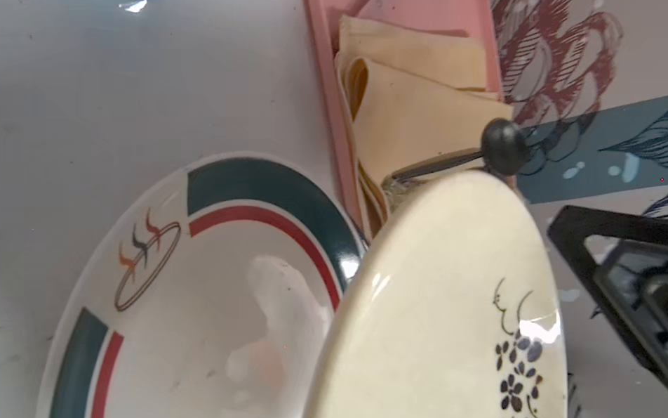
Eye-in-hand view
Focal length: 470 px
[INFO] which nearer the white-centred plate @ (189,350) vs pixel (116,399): Pixel (116,399).
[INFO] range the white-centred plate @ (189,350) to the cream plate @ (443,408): 3.6in.
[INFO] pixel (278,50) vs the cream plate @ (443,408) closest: The cream plate @ (443,408).
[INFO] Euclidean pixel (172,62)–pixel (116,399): 5.2in.
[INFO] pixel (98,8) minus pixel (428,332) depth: 1.9in.
